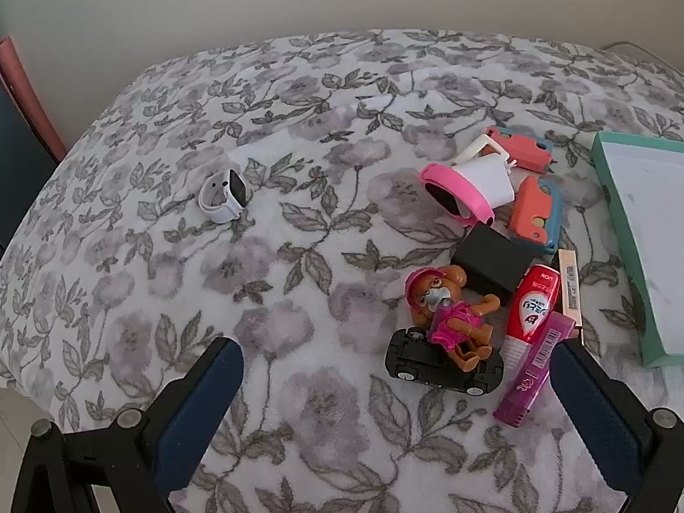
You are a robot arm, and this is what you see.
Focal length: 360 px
the black box at 492,261 width, estimated (m): 0.051
depth at the grey floral blanket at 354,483 (m): 0.192
the purple tube depth estimate (m): 0.208
spatial distance the purple tube at 535,368 to the grey floral blanket at 354,483 (m): 0.137
the black toy car distance from viewpoint (m): 0.212
the black box at 492,261 camera range (m): 0.248
